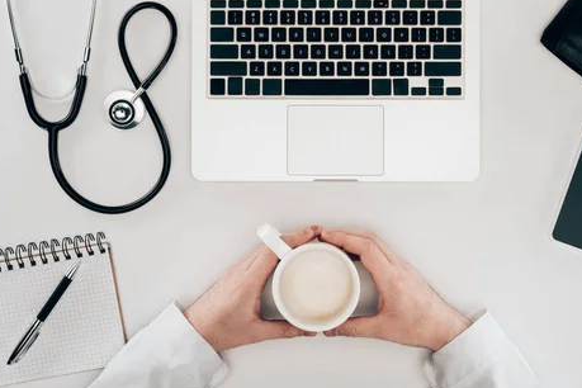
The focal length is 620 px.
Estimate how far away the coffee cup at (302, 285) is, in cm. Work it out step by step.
Opposite edges: (258, 229), (351, 315)
Real size parallel to the image plane: about 17.0 cm
Size in pixels = sqrt((351 - 258)^2 + (315 - 229)^2) = 127 px
Depth = focal length * real size / size in pixels = 620 * 17.0 / 127 = 83.0 cm
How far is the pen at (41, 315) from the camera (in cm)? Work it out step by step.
Opposite edges: (80, 261), (11, 365)
Real size parallel to the image plane: about 18.5 cm
Size in pixels = sqrt((80 - 11)^2 + (365 - 261)^2) = 125 px
Depth = focal length * real size / size in pixels = 620 * 18.5 / 125 = 91.8 cm
